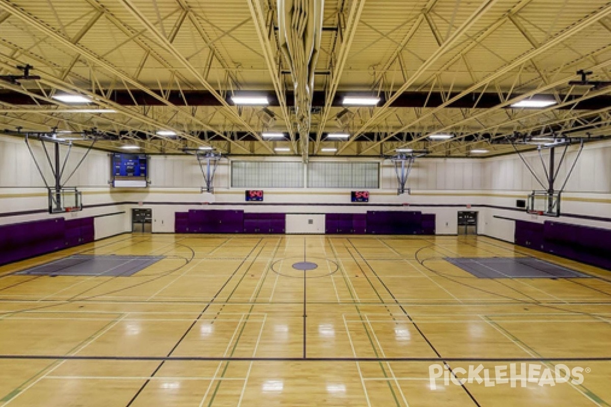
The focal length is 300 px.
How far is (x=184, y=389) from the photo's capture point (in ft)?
16.7

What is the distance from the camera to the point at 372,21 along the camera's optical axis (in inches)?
245

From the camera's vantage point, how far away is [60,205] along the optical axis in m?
16.0

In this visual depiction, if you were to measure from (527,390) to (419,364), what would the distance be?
1.75 m

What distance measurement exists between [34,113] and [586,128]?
23.6 meters

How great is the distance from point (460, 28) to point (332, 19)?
2.66 m

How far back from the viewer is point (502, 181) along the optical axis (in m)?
20.8

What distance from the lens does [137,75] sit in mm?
7324

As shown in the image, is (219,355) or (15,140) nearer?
(219,355)

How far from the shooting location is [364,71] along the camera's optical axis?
8.57 m

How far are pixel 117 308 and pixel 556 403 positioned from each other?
10048 millimetres

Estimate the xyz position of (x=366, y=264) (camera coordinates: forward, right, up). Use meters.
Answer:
(13.71, 2.78, -2.80)

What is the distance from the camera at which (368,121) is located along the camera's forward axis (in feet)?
35.1

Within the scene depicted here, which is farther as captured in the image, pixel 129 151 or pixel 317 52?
pixel 129 151

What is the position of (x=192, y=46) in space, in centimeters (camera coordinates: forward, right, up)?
(738, -277, 386)

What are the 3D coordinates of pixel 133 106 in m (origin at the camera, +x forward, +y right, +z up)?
(10.51, -6.01, 3.41)

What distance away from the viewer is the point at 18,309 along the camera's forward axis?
329 inches

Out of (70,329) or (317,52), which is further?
(70,329)

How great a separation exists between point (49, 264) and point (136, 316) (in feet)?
28.4

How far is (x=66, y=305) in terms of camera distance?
28.2ft

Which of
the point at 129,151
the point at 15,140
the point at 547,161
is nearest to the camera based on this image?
the point at 15,140

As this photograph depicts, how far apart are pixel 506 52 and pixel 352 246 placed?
1252cm

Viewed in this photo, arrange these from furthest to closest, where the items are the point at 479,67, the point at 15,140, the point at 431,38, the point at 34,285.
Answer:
the point at 15,140, the point at 34,285, the point at 479,67, the point at 431,38
